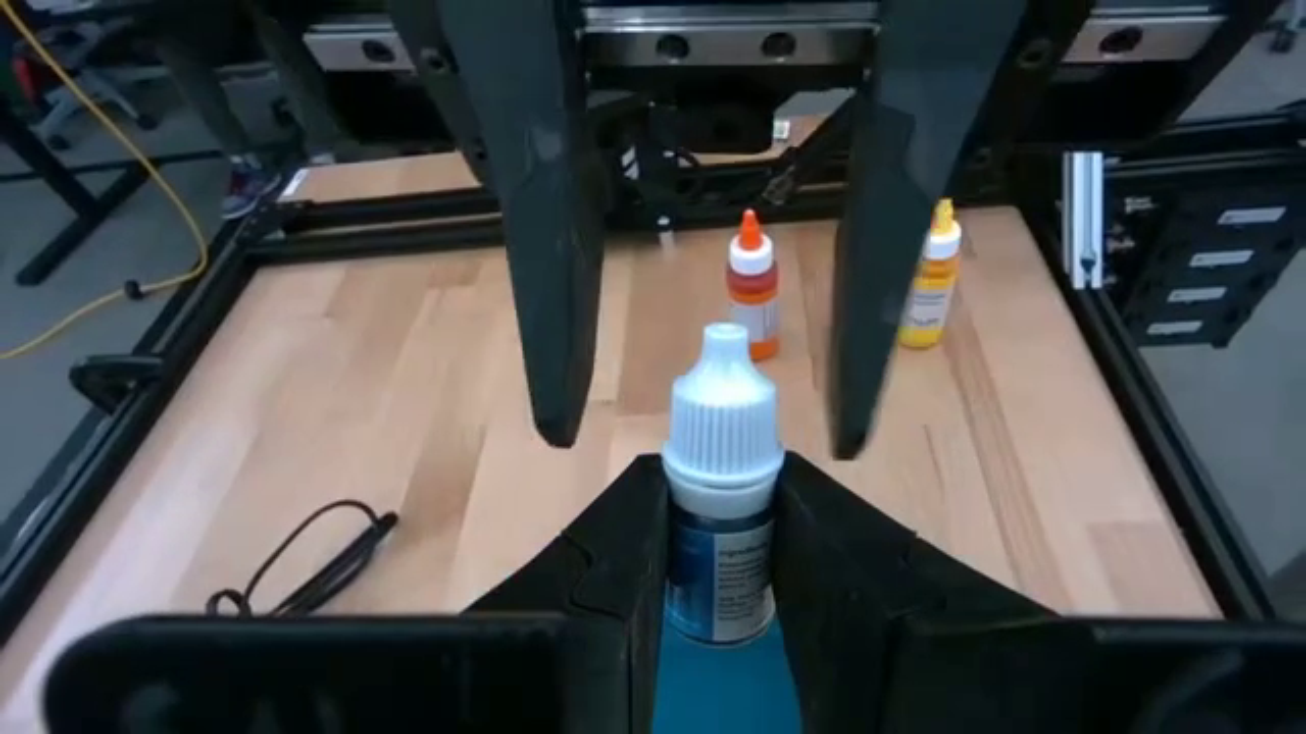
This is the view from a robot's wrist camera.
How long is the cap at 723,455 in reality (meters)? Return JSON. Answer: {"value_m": 0.023}
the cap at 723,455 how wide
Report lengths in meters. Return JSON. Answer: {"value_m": 0.015}
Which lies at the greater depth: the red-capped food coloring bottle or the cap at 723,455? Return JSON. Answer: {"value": "red-capped food coloring bottle"}
